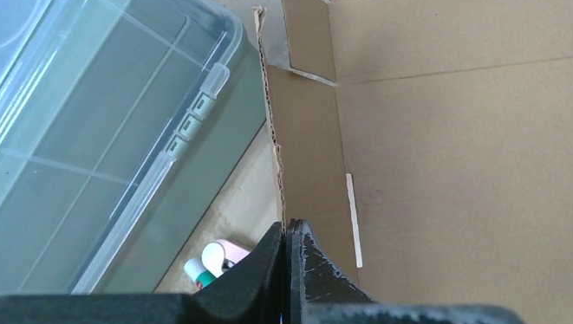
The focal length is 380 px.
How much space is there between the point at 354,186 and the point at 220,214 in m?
0.199

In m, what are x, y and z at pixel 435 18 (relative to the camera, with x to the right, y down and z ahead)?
(0.102, -0.098, 0.249)

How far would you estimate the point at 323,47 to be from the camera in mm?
248

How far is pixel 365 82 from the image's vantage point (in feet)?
0.835

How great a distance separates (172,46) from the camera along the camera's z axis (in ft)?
0.906

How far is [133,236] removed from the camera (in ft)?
1.068

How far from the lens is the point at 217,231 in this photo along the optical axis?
0.405 metres

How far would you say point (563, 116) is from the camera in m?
0.228

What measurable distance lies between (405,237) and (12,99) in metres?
0.261

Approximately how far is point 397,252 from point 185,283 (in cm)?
25.6

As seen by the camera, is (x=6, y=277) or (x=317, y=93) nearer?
(x=317, y=93)

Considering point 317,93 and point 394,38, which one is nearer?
point 317,93

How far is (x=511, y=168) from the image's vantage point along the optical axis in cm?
23.2

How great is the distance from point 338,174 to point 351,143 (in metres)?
0.028

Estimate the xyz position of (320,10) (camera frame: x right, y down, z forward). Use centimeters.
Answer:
(2.3, -10.2, 25.1)

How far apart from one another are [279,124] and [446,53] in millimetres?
140

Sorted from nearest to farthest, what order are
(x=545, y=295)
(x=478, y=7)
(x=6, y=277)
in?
1. (x=545, y=295)
2. (x=478, y=7)
3. (x=6, y=277)

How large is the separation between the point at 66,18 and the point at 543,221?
32.1 cm

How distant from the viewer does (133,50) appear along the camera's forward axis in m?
0.259

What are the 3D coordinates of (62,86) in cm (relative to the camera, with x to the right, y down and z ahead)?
(-14.0, -4.8, 24.3)

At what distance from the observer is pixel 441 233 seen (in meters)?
0.237

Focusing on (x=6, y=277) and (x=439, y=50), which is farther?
(x=6, y=277)

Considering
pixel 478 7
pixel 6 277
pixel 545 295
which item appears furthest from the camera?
pixel 6 277
